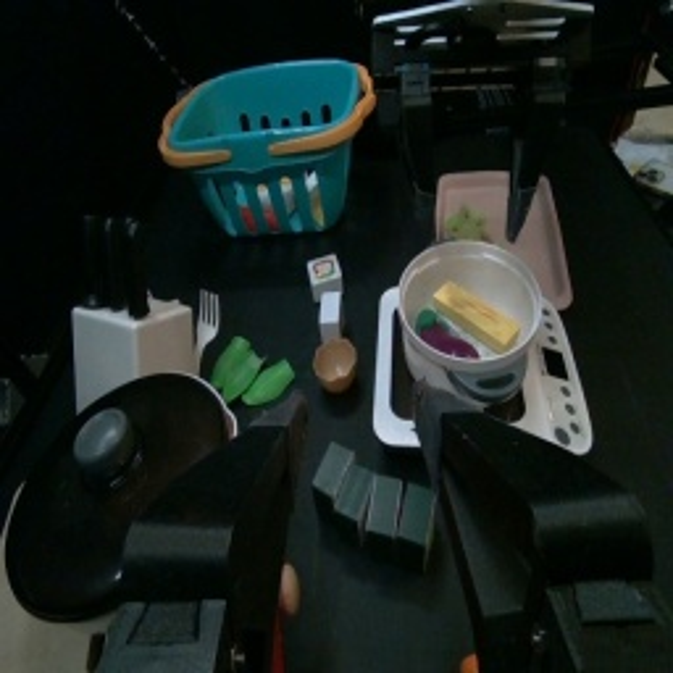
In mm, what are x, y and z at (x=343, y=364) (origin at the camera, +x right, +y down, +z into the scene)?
(5, 19, 436)

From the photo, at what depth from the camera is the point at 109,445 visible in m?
0.226

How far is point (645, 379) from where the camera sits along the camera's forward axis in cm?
40.5

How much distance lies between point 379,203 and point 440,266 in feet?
0.734

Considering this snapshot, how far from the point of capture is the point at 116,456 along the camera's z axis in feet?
0.745

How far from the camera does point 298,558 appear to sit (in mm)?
349

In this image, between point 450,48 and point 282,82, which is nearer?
point 450,48

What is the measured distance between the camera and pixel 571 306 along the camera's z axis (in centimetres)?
46.9

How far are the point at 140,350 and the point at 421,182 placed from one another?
25.9 centimetres

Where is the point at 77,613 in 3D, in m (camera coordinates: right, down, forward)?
(-0.126, 0.100, 0.197)

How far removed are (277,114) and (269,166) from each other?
19.9 cm

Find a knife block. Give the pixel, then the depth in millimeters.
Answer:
[119,329], 361 millimeters

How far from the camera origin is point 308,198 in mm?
555

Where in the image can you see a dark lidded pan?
(119,474)

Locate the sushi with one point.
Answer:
(479, 306)

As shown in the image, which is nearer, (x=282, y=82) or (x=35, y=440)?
(x=35, y=440)

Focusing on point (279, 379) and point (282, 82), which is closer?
point (279, 379)

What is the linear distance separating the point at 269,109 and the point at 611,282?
531mm

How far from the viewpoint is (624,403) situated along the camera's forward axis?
39.5 centimetres

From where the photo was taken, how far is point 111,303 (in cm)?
37.1
